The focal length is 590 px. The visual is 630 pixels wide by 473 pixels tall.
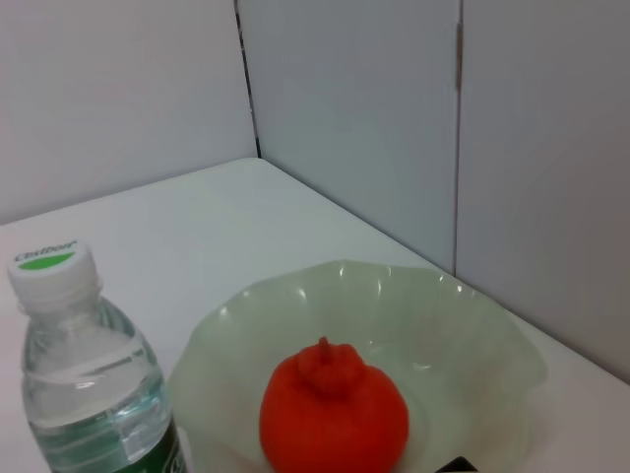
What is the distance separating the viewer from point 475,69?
0.423m

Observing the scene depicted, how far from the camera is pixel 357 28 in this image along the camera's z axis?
0.530m

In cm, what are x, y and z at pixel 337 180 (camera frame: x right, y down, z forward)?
(1.7, -6.3, 65.8)

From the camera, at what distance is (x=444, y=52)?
44.5cm

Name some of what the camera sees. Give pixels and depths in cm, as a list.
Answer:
- bottle [85,385]: 25.3 cm
- orange [333,415]: 32.4 cm

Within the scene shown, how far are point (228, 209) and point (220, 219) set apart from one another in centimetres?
2.5

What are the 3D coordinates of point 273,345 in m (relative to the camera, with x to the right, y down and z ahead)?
(-0.034, 0.076, 0.423)

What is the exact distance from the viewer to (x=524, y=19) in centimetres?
37.4

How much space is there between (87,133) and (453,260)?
0.455 metres

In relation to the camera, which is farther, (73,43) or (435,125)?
(73,43)

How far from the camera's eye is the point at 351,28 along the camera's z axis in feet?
1.762

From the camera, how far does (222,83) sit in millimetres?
761

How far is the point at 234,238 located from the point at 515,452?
0.358 metres

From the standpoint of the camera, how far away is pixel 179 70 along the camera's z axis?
0.727m

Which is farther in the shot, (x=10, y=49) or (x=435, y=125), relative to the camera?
(x=10, y=49)

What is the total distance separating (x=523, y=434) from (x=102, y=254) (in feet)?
1.441

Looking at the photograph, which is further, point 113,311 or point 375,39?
point 375,39

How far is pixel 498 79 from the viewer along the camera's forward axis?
1.337 ft
